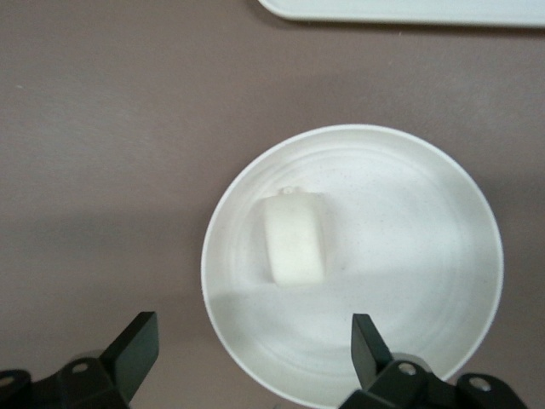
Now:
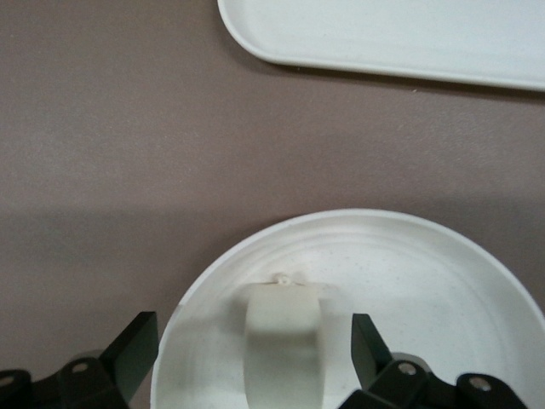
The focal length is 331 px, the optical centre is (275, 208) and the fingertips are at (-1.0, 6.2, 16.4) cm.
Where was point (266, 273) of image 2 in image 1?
[275, 188]
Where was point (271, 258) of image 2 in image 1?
[278, 175]
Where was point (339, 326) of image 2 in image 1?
[334, 222]
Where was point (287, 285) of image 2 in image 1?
[290, 194]
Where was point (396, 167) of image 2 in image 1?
[385, 95]
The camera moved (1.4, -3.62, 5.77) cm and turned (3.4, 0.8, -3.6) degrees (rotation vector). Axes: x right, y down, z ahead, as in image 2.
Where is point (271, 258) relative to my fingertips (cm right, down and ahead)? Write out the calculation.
Same point in image 1: (278, 175)
Lens distortion: small
With the camera's turn undone = (278, 175) rotated by (-3.4, -0.8, 3.6) degrees = (275, 195)
Shift in y = 195 - 258 = -63 px
Pixels from centre = 195 - 208 = -13 px
Depth = (focal length * move down - pixels from centre * move ahead) / shift = (331 * (-3.62) - (-13) * 5.77) / (-63) = (-1198.22 - (-75.01)) / (-63) = -1123.21 / (-63) = 17.8 cm
Right of the camera = (x - centre x) * depth / focal length = (271 - 275) * 17.8 / 331 = -0.2 cm
Down from the camera = (y - centre y) * depth / focal length = (258 - 208) * 17.8 / 331 = 2.7 cm
Offset = (right, down, depth) - fingertips = (-0.2, 2.7, 17.8) - (-1.0, 6.2, 16.4) = (0.8, -3.5, 1.4) cm
Would the fingertips close on that exact spot? no
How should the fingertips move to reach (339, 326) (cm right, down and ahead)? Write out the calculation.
Same point in image 1: (334, 222)
Lens distortion: small
With the camera's turn undone = (334, 222) rotated by (-3.4, -0.8, 3.6) degrees = (328, 245)
Shift in y = 245 - 326 = -81 px
Pixels from centre = 245 - 208 = 37 px
Depth = (focal length * move down - pixels from centre * move ahead) / shift = (331 * (-3.62) - 37 * 5.77) / (-81) = (-1198.22 - 213.49) / (-81) = -1411.71 / (-81) = 17.4 cm
Right of the camera = (x - centre x) * depth / focal length = (339 - 275) * 17.4 / 331 = 3.4 cm
Down from the camera = (y - centre y) * depth / focal length = (326 - 208) * 17.4 / 331 = 6.2 cm
Offset = (right, down, depth) - fingertips = (3.4, 6.2, 17.4) - (-1.0, 6.2, 16.4) = (4.4, 0.0, 1.0) cm
Would the fingertips close on that exact spot? maybe
